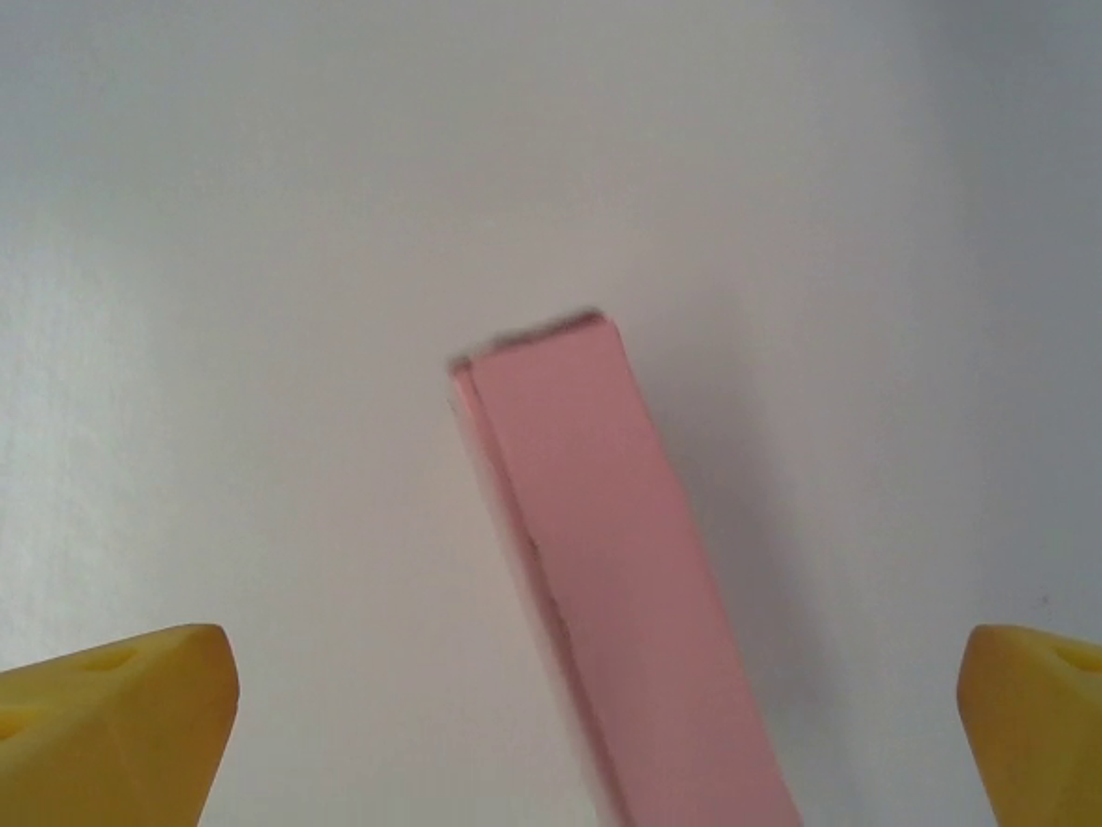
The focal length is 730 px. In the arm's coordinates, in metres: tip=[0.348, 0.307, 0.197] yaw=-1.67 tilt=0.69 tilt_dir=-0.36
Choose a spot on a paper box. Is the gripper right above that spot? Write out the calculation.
Paper box: pixel (605, 548)
Spot straight below the gripper: (507, 578)
Gap right in the picture: about 0.015 m
Gap up in the picture: about 0.013 m
Picture right, in the arm's axes = (cos(yaw), sin(yaw)) = (cos(-1.67), sin(-1.67)) = (-0.099, -0.995)
Picture up, in the arm's axes = (-sin(yaw), cos(yaw)) = (0.995, -0.099)
Move = gap right * picture right + gap up * picture up = 0.015 * (-0.099, -0.995) + 0.013 * (0.995, -0.099) = (0.011, -0.016) m
Target = tip + move = (0.348, 0.307) + (0.011, -0.016) = (0.359, 0.291) m
Length of the move = sqrt(0.011^2 + (-0.016)^2) = 0.019 m
Lined up (within 0.02 m)? 0.019 < 0.02, so yes
